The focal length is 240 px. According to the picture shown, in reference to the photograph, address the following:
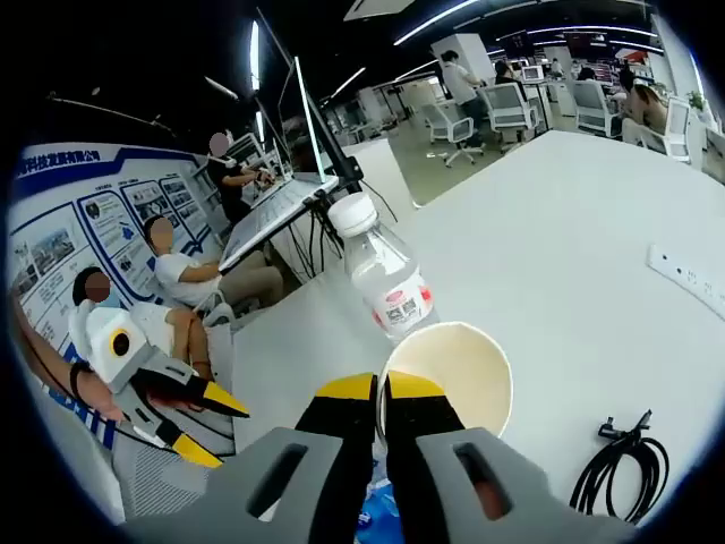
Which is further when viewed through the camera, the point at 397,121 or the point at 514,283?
the point at 397,121

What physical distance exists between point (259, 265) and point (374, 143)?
1.285 m

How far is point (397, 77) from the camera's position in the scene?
3890 millimetres

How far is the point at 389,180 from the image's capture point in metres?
1.858

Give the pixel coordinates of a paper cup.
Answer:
(453, 367)

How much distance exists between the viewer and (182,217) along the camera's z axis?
2750mm

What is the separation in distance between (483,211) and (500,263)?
14.9cm

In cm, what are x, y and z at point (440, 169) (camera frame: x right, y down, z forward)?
(84.9, -122.3, 280.6)

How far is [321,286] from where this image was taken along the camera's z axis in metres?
0.432

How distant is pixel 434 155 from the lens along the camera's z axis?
3.330 meters

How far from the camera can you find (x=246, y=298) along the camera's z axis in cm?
130.3

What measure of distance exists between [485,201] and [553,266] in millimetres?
222

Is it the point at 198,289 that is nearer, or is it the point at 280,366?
the point at 280,366

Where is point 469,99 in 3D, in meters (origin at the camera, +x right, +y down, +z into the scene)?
(1.340, -2.318, 2.556)

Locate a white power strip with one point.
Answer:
(680, 272)

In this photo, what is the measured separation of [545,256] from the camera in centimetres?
25.7

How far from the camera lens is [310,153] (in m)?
0.382

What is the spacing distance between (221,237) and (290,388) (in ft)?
14.668

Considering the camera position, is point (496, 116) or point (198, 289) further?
point (496, 116)
